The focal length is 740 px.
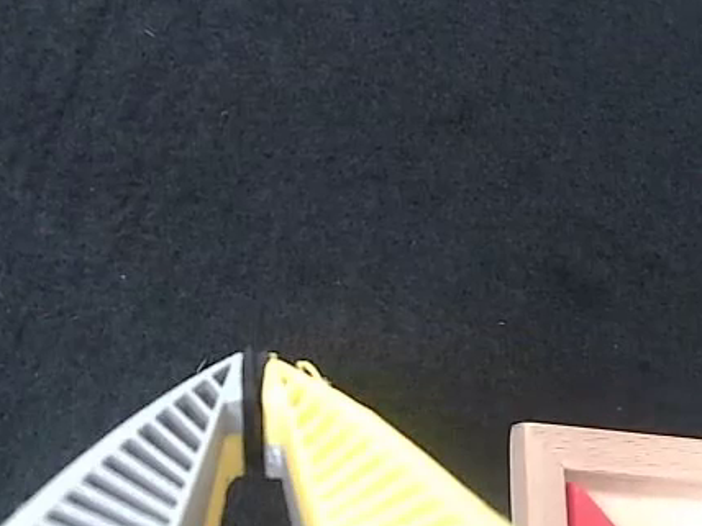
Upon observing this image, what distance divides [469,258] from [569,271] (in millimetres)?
28

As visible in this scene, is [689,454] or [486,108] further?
[486,108]

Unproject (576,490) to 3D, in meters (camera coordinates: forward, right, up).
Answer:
(0.180, 0.053, -0.053)

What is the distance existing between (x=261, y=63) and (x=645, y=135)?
0.385 ft

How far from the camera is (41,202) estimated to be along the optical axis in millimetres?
182

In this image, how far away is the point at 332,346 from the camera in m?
0.185

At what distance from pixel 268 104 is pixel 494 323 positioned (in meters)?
0.086

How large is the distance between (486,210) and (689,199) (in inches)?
2.52

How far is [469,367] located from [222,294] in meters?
0.065

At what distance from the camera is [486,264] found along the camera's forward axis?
0.204 m

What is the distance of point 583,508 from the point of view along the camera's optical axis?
0.578ft

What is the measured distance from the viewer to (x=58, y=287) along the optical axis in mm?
175

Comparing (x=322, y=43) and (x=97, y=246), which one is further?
(x=322, y=43)

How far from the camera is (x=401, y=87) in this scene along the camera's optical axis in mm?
219

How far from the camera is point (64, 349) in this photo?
17.0 centimetres

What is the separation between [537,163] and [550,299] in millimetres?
42

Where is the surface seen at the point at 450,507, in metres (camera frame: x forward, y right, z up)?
(0.098, 0.013, -0.032)

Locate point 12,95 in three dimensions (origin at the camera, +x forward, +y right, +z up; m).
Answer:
(0.191, -0.089, 0.044)

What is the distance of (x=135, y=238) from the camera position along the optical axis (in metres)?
0.184

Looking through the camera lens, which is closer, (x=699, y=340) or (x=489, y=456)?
(x=489, y=456)

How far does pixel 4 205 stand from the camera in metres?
0.179
